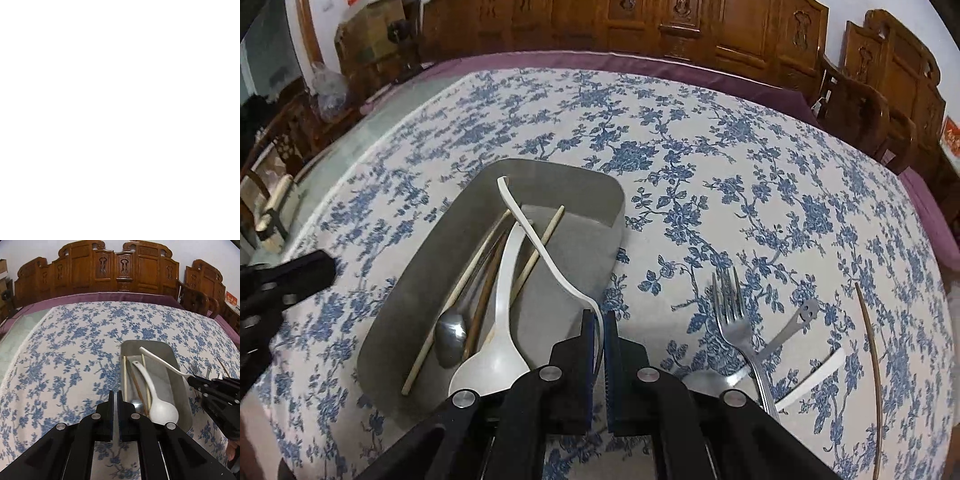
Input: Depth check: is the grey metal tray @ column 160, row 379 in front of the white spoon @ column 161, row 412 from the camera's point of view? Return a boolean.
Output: false
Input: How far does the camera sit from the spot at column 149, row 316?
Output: about 44.8 cm
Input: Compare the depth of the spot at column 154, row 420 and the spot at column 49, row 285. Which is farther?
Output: the spot at column 49, row 285
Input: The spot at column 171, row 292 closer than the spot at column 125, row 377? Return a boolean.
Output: false
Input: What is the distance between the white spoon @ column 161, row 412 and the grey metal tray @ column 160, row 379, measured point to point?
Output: about 8.5 cm
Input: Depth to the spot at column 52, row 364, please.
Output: about 27.1 cm
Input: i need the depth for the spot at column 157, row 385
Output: about 24.3 cm
